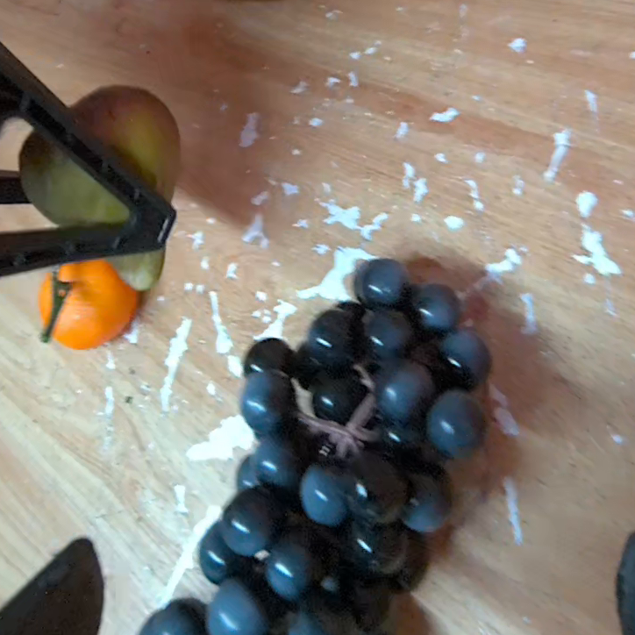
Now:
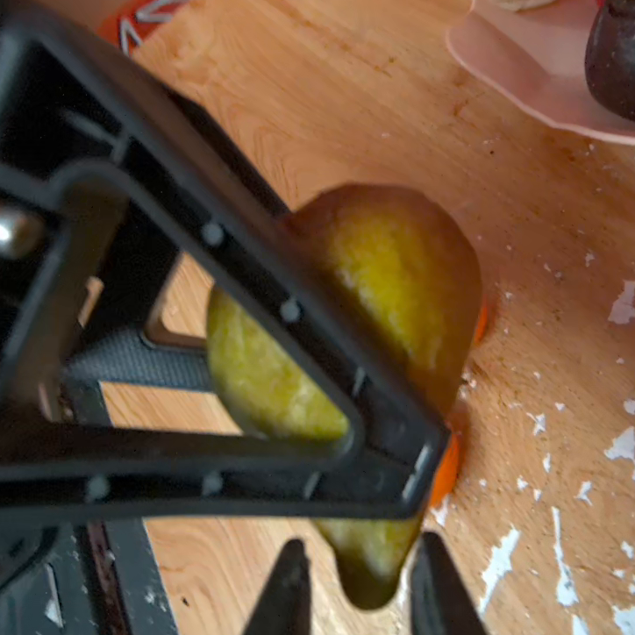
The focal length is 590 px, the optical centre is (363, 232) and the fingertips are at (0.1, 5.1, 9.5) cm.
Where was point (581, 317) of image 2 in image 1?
[220, 152]
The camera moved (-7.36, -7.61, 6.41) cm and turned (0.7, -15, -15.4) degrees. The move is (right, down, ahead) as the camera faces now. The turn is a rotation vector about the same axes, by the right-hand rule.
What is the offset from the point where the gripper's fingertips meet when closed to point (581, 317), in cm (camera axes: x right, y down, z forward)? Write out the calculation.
Same point in image 1: (220, 152)
Lens distortion: small
Without the rotation = (220, 152) rotated by (-0.7, 15, 15.4) degrees = (400, 147)
Parallax in x = 400 - 581 = -181 px
Pixels from centre = 400 - 363 = 37 px
Depth = (focal length · move right - pixels from centre · move ahead) / parallax = (590 · (-7.36) - 37 · 6.41) / (-181) = (-4342.4 - 237.17) / (-181) = -4579.57 / (-181) = 25.3 cm
Right of the camera ≈ 9.3 cm
Down from the camera ≈ 3.4 cm
From the fingertips = (right, down, depth) - fingertips = (9.3, 3.4, 25.3) - (0.1, 5.1, 9.5) = (9.2, -1.7, 15.8) cm
Between the fingers? no
